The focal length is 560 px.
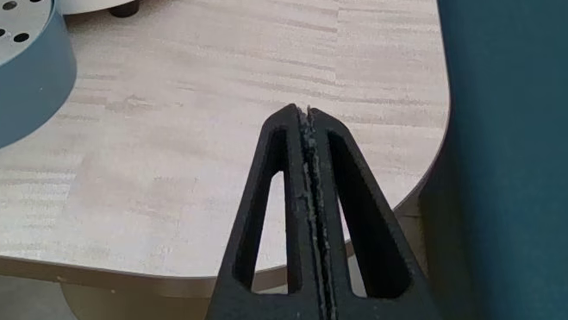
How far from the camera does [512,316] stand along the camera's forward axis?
1.939 feet

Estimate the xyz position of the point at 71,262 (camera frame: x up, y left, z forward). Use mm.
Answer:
(-48, 101, 255)

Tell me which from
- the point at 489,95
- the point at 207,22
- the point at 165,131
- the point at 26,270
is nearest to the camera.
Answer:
the point at 26,270

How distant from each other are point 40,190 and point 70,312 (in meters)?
0.841

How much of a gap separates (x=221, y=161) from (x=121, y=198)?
5.6cm

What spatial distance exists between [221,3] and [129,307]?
77.3 centimetres

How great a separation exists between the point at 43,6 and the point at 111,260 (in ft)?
0.477

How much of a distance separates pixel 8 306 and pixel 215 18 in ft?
2.924

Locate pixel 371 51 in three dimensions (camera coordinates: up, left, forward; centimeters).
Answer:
(7.0, -5.6, 36.2)

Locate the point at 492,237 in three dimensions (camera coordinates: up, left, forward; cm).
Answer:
(-8.9, -23.8, 65.2)

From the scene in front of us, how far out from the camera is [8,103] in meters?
0.279

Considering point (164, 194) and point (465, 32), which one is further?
point (465, 32)

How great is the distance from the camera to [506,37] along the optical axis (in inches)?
34.08

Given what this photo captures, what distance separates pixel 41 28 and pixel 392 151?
0.201m

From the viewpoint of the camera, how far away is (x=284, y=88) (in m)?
0.336

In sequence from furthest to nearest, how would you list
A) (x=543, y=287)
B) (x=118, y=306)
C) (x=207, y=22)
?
1. (x=118, y=306)
2. (x=543, y=287)
3. (x=207, y=22)

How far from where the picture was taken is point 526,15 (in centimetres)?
90.2

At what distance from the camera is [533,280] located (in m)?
0.609

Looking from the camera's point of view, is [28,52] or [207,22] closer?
[28,52]

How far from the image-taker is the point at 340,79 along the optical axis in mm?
344

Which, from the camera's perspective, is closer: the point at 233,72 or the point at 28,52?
the point at 28,52

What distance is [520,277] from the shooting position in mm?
612

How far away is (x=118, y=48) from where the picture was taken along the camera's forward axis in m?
0.350
